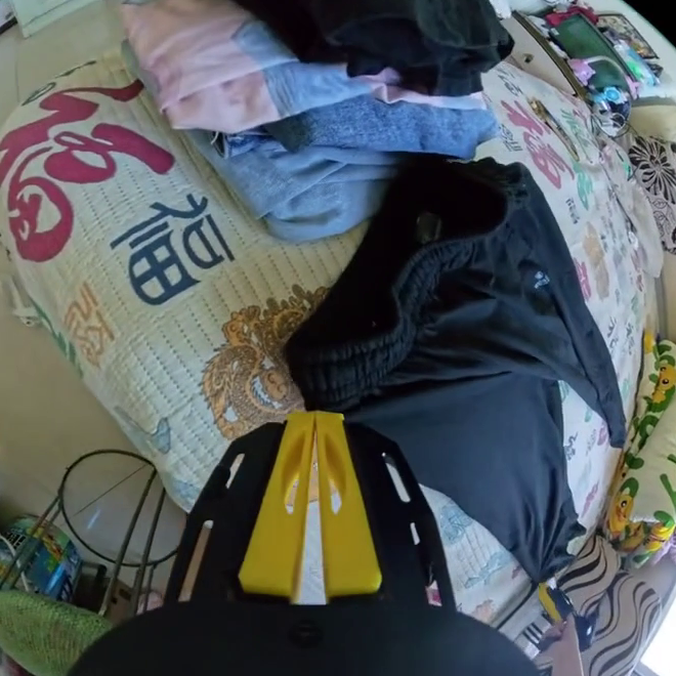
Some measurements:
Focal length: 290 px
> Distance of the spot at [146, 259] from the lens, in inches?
8.0
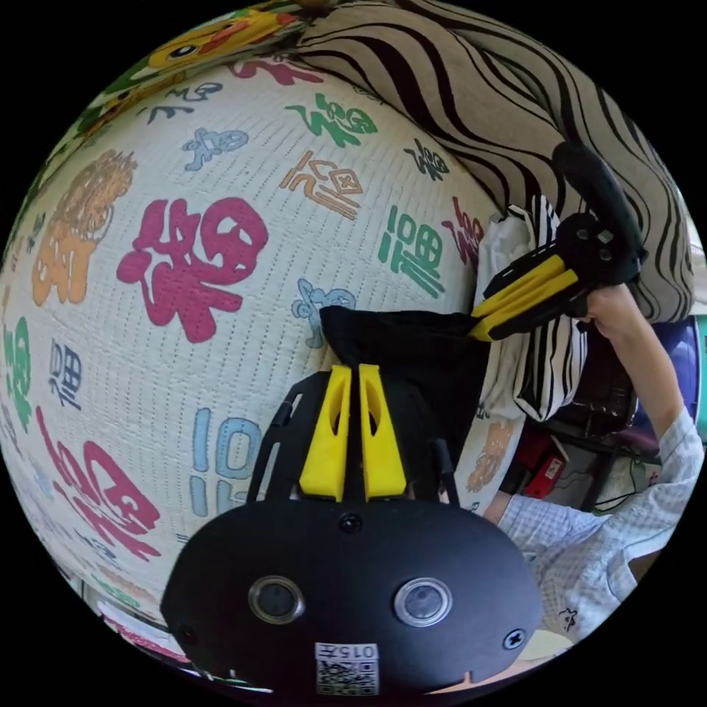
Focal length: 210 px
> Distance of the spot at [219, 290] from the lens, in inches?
6.6
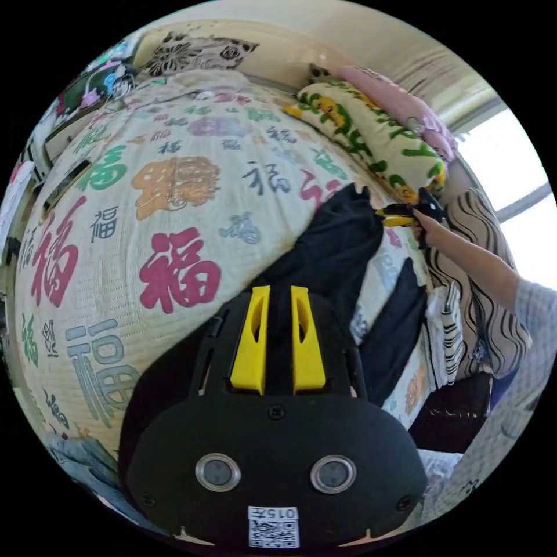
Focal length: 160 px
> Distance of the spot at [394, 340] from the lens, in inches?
14.6
